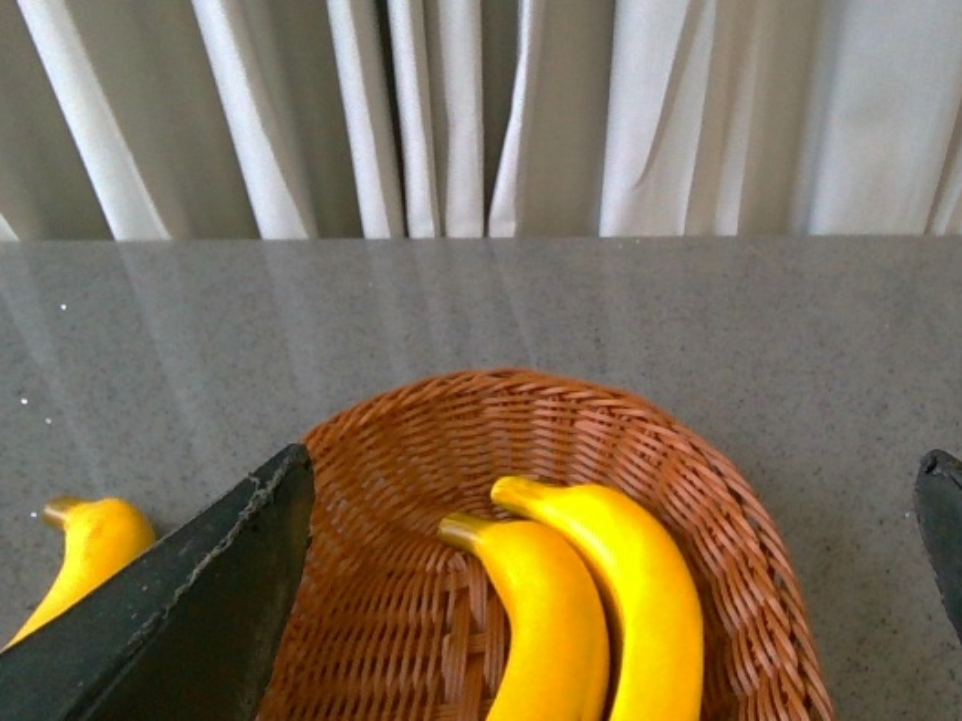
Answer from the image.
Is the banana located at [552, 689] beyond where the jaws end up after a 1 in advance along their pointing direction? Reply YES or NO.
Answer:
YES
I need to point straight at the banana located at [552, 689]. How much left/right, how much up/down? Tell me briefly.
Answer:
About 0.4 in left and 6.5 in down.
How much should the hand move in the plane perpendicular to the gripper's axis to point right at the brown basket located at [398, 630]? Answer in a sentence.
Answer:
3.0 in left and 8.1 in down should do it.
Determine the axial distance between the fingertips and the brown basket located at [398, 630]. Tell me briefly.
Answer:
Approx. 4.8 in.
